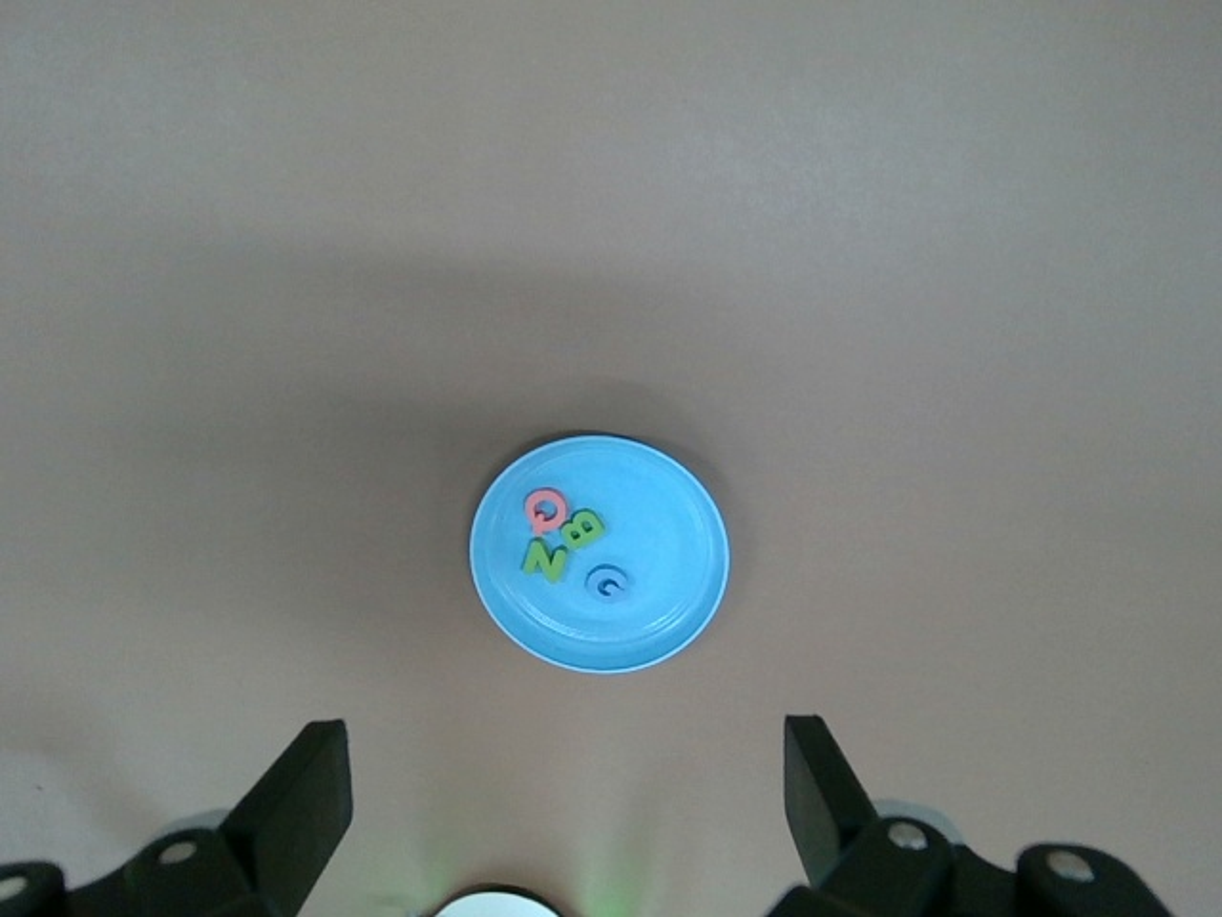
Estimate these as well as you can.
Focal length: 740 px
(1) How wide does the blue plate measure in metres? Digits only.
Solution: 0.197
(2) What is the distance between the camera and the blue plate in metres? Digits only.
Solution: 0.581
